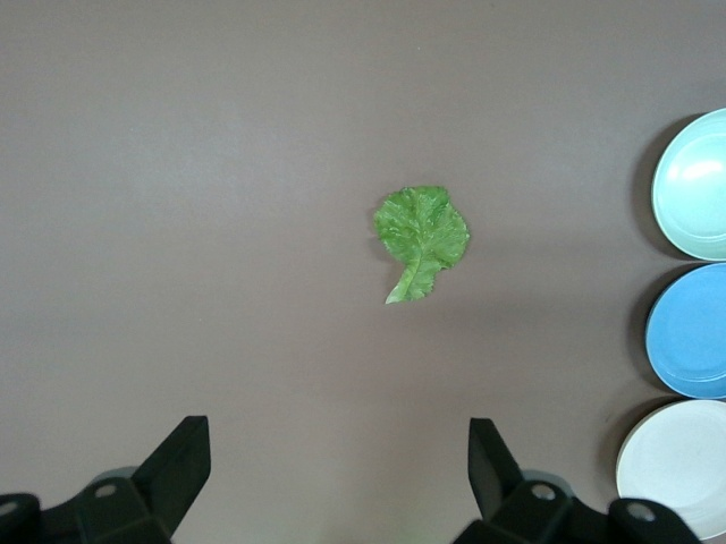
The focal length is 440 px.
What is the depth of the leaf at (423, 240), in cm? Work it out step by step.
True span ~ 14.4 cm
Opposite edges: (415, 187), (431, 291)
Span in the image = sqrt((431 - 415)**2 + (291 - 187)**2) = 105 px
Depth = focal length * true span / span in the image = 440 * 14.4 / 105 = 60.3 cm
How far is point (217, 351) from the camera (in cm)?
63.2
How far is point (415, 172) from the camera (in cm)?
59.1
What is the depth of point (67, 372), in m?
0.637
